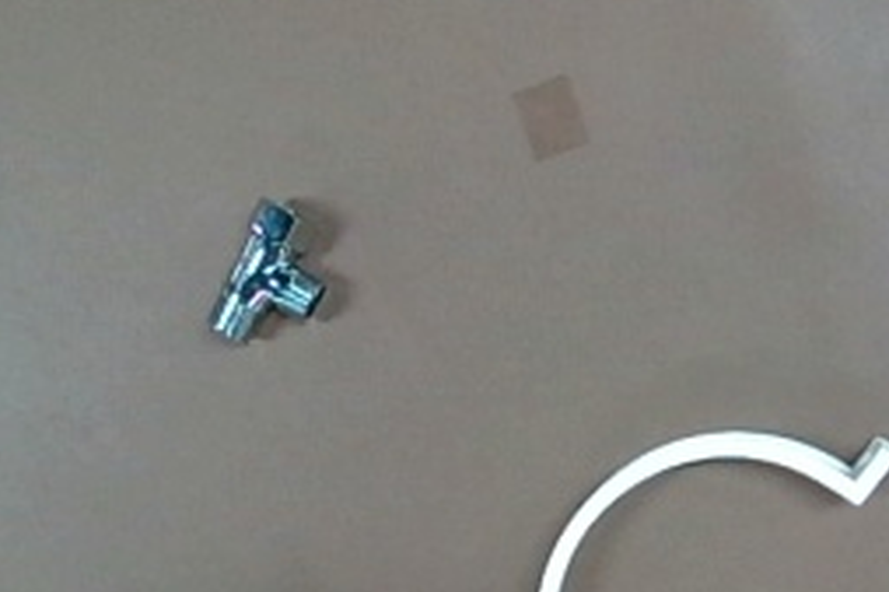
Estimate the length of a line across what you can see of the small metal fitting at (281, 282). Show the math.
Real size ≈ 3.5 cm
Edge pixels: (240, 266), (321, 299)
Size in the image = √((321 - 240)² + (299 - 266)²) = 87 px
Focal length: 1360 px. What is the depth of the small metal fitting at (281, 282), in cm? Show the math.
Depth = focal length × real size / size in the image = 1360 × 3.5 / 87 = 54.7 cm
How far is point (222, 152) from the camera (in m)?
0.559
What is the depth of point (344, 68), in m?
0.554
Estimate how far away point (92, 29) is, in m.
0.557
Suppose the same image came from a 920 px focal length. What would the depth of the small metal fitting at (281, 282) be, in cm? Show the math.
Depth = focal length × real size / size in the image = 920 × 3.5 / 87 = 37.0 cm
